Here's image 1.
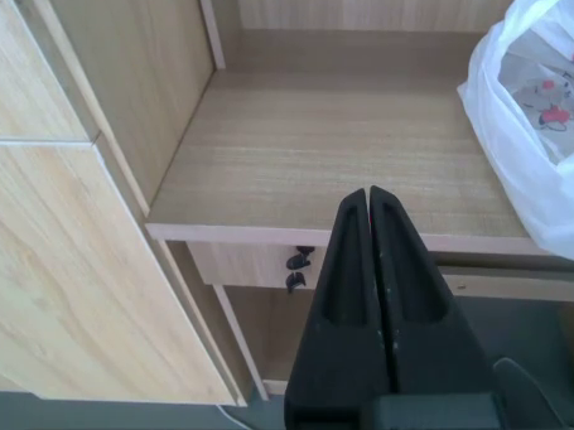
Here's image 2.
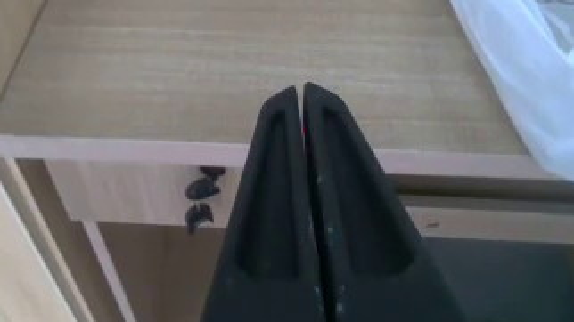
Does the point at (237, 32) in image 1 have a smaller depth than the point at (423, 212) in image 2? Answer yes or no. no
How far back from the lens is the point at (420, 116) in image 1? roughly 56.3 centimetres
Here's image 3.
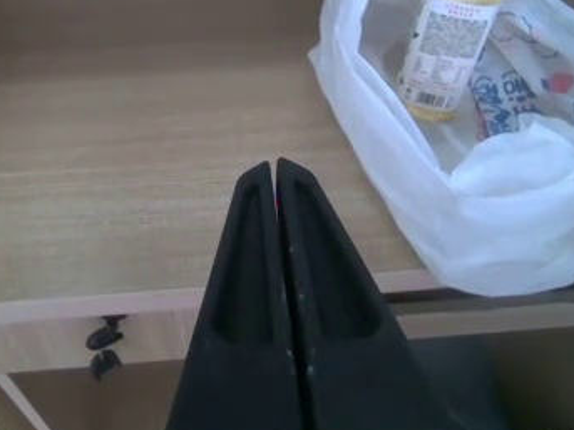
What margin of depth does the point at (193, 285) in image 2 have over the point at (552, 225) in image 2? roughly 37.3 centimetres
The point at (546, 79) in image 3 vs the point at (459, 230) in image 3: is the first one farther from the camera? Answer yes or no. yes
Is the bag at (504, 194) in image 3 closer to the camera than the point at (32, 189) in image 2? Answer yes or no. yes
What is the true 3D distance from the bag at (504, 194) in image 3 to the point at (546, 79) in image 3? roughly 22.6 centimetres
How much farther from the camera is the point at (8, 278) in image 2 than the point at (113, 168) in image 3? 14.6 centimetres
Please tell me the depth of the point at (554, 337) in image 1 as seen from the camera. roughly 104.3 centimetres
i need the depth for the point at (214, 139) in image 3 roughly 50.1 centimetres
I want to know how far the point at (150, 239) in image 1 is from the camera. roughly 50.1 centimetres
